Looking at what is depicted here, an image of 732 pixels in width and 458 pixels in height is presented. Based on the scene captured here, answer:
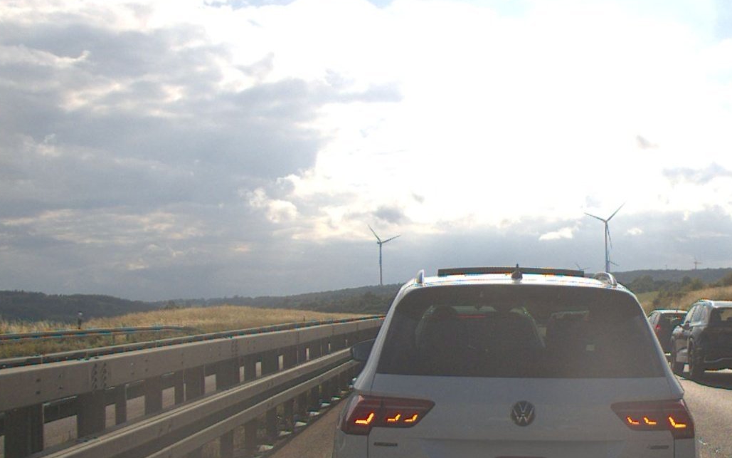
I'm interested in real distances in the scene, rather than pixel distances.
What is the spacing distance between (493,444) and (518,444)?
114 millimetres

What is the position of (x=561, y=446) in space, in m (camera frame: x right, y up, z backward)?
(0.87, -0.92, -5.02)

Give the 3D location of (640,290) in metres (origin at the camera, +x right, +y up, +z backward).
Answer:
(1.32, -0.28, -5.44)

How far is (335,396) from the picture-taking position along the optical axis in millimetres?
20370

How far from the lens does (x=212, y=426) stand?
9054 mm

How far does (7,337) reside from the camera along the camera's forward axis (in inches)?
1608

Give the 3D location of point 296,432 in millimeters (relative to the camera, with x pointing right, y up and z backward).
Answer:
(-857, -2409, -14327)

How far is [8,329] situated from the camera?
41.1 metres

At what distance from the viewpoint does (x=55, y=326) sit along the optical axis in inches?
1937

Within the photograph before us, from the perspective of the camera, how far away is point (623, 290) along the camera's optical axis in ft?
16.8

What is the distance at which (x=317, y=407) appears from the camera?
17.9 metres

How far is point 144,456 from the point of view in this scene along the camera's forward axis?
285 inches

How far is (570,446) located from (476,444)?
0.42m

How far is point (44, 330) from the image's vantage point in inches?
1846
